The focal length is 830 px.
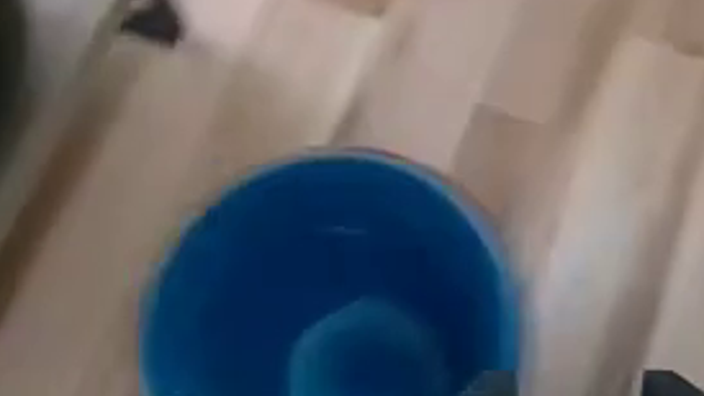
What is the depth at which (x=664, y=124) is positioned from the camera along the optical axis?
30.1 centimetres

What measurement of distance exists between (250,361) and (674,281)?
0.148m

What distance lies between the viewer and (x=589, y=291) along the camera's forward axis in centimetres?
28.3

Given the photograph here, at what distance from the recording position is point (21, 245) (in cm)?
31.0

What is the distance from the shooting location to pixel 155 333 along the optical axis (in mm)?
192

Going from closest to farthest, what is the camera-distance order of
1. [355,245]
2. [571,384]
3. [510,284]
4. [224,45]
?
[510,284] < [355,245] < [571,384] < [224,45]

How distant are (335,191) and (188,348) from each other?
0.051m

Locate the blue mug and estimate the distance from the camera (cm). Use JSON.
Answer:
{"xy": [330, 330], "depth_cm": 28.0}

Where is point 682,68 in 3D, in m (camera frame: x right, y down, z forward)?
(0.127, -0.051, 0.308)

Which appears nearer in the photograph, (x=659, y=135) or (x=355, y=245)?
(x=355, y=245)

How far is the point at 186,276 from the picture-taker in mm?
200

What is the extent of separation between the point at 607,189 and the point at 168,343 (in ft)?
0.558

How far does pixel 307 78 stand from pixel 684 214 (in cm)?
14.8

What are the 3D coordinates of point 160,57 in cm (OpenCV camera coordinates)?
(-6.8, -5.1, 33.0)

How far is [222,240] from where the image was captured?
0.206 m

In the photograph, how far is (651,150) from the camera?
11.73 inches

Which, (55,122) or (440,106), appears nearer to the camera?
(55,122)

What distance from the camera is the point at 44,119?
0.910ft
